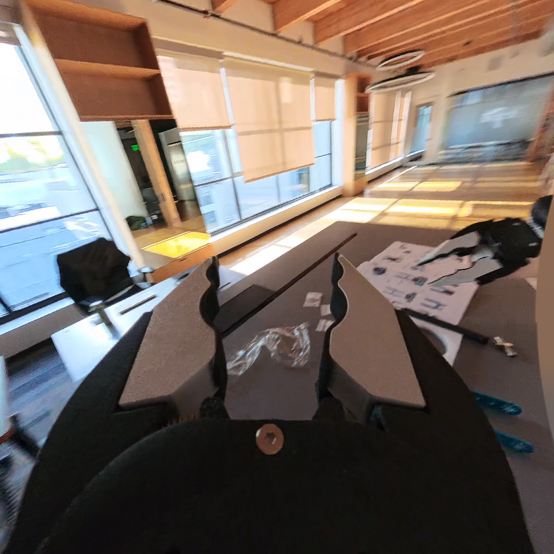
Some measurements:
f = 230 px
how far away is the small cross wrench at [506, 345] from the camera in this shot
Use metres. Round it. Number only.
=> 0.43
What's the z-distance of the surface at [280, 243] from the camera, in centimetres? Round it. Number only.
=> 427
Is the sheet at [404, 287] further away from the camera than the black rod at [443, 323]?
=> yes
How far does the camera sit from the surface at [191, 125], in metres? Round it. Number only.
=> 3.23
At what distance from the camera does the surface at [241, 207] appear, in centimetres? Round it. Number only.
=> 454
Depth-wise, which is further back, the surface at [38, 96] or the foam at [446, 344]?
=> surface at [38, 96]
